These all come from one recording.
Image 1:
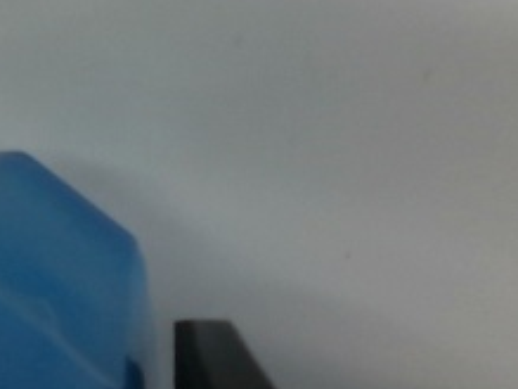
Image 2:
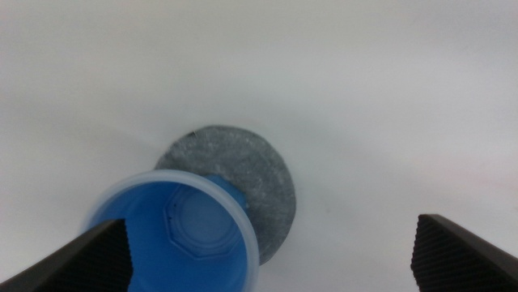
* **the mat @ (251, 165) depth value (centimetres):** 21
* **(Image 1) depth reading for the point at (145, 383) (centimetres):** 10
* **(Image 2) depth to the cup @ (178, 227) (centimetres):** 22
